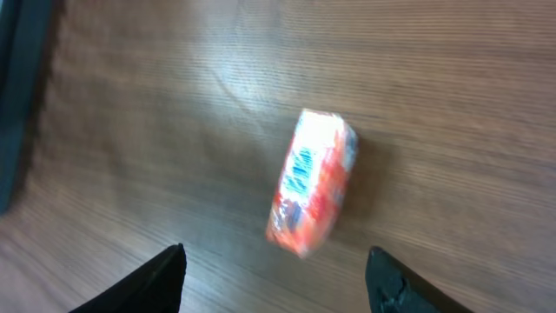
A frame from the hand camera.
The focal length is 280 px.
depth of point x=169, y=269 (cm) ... 8.1
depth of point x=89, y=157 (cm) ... 29.1
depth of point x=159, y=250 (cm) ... 24.7
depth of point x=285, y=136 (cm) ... 20.8
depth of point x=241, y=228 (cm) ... 21.8
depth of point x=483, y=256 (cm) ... 15.7
